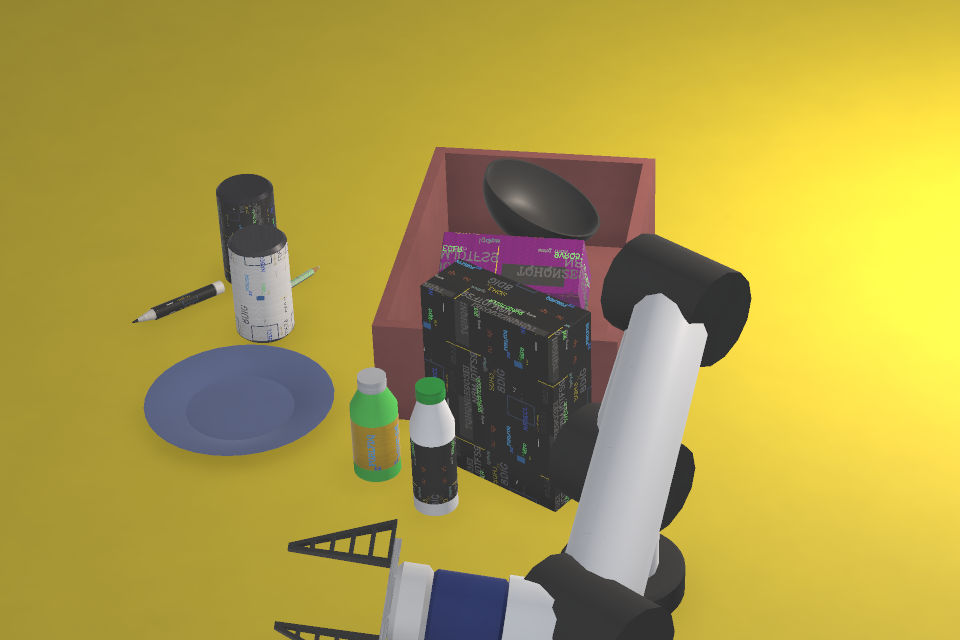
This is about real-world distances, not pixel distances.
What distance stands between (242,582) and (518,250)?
0.519 m

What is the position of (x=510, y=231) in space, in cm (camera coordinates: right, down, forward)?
(3.4, -9.9, 270.5)

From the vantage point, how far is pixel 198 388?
8.755ft

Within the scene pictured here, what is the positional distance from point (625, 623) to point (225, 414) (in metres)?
0.827

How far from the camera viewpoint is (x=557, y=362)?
2378mm

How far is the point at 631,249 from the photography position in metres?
2.241

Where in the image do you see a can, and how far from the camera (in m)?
(261, 283), 2.698 m

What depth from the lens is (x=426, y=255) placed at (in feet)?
9.103

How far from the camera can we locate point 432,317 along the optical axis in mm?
2457

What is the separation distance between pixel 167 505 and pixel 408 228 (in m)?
0.434

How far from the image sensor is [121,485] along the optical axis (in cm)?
253.6

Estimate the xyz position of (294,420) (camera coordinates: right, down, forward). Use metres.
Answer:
(-0.199, 0.108, 2.608)

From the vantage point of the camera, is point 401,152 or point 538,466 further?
point 401,152

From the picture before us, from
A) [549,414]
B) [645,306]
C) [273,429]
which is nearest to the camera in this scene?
[645,306]

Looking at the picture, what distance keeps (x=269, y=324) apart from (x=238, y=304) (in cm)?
4.1

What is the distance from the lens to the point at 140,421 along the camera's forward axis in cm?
262.9

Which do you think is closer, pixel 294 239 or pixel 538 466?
pixel 538 466

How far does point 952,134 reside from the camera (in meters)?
3.090

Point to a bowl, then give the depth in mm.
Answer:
(537, 202), 2804 mm
